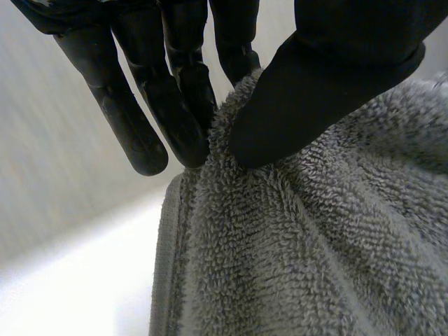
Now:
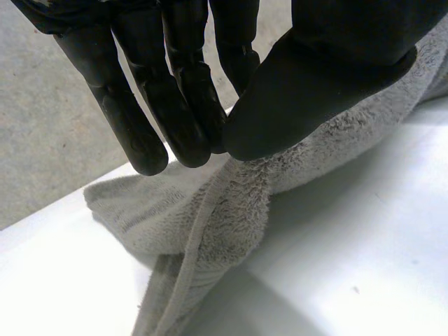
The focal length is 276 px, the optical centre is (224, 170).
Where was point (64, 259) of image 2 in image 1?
out of view
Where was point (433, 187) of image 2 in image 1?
out of view
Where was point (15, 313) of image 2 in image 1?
out of view
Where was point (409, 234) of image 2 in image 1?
out of view
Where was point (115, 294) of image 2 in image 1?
out of view
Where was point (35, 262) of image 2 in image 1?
out of view
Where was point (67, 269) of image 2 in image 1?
out of view
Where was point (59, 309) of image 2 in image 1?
out of view
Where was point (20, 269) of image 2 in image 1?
out of view
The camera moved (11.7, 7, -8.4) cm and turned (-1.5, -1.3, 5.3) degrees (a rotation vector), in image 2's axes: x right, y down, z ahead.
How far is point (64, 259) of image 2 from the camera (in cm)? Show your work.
In image 1: out of view, so can't triangulate
Estimated depth ≈ 37.9 cm
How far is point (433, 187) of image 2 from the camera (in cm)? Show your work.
In image 1: out of view, so can't triangulate
Estimated depth ≈ 24.9 cm
